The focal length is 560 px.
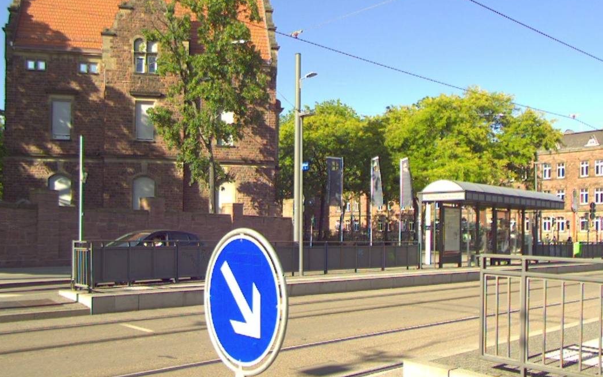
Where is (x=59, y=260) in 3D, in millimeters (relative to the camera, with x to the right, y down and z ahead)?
(-8884, 2508, 19901)

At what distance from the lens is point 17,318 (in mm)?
8686

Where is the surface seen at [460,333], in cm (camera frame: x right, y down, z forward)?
(233, 207, 850)

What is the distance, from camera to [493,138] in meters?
46.9

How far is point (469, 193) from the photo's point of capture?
20.5 meters

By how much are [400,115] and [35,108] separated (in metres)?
30.7

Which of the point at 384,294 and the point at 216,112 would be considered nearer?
the point at 384,294

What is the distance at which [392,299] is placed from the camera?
40.9 feet

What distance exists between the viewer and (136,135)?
1421 inches

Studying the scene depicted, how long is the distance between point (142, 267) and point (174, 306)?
2306mm

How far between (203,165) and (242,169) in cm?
443

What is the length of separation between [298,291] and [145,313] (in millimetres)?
4583

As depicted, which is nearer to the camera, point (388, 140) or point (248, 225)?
point (248, 225)

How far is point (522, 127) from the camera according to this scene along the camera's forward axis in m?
46.9

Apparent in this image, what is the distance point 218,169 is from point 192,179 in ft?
17.2

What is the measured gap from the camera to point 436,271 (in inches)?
703

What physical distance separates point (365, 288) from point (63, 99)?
28.1m

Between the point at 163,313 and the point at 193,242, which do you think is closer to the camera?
the point at 163,313

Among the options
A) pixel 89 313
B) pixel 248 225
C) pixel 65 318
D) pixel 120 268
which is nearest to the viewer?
pixel 65 318

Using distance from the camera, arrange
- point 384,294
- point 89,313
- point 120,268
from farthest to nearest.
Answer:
point 384,294
point 120,268
point 89,313

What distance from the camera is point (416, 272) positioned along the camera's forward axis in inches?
673

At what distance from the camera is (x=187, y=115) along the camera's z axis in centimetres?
3067

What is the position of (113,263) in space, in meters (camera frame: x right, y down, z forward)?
(-4.06, 1.55, 11.78)
